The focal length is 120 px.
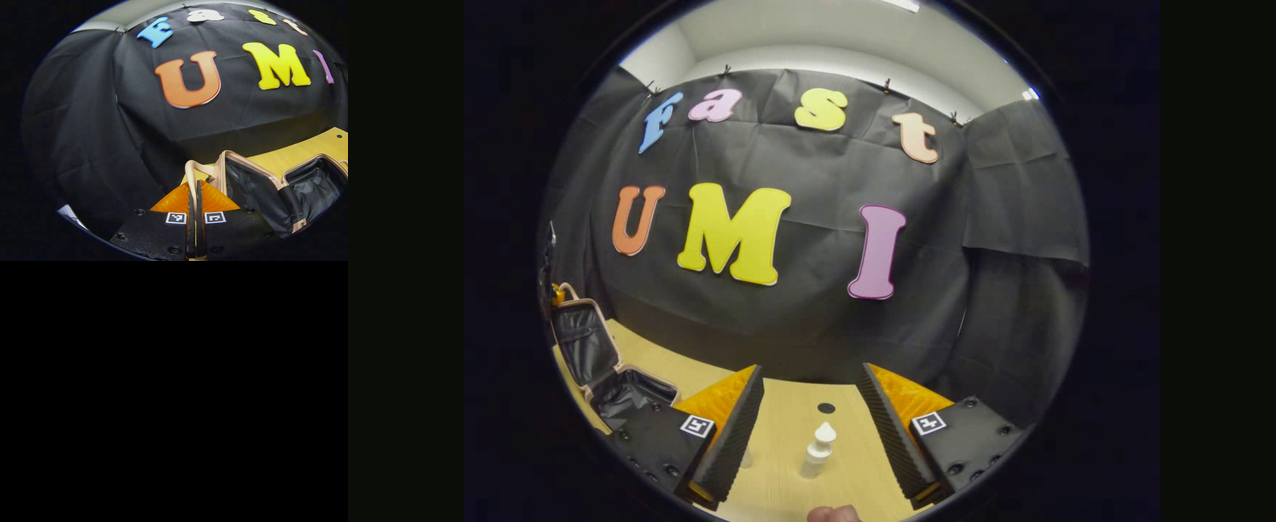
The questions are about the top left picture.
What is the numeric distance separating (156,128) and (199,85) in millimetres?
310

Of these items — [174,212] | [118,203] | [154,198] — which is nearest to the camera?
[174,212]

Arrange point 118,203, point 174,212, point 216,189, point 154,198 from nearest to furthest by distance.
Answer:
point 174,212
point 216,189
point 118,203
point 154,198

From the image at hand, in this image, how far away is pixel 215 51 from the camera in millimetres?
381

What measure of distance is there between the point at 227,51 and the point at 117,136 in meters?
0.672

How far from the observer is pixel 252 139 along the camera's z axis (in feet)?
1.406

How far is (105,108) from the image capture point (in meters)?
0.484

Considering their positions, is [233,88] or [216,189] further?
[233,88]

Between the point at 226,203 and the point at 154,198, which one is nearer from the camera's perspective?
the point at 226,203

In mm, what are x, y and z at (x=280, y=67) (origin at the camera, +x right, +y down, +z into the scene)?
(469, -349, 273)

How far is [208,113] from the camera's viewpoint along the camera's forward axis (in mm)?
471

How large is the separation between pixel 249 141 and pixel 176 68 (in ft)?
1.705

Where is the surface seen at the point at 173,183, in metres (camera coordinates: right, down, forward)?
(-0.014, 0.353, 0.617)

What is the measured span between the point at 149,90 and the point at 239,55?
0.472 metres

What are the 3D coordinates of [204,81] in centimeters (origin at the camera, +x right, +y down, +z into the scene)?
(12.3, -24.0, 44.1)

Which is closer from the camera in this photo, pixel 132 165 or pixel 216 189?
pixel 216 189

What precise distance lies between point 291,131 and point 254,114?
9.70 inches

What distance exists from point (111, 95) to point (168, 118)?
0.353 m

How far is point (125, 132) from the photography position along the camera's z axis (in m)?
0.535

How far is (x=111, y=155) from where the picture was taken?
0.445 m

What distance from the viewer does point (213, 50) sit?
15.15 inches

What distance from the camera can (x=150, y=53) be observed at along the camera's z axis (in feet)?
1.637

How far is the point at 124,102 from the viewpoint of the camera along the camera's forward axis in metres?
0.559
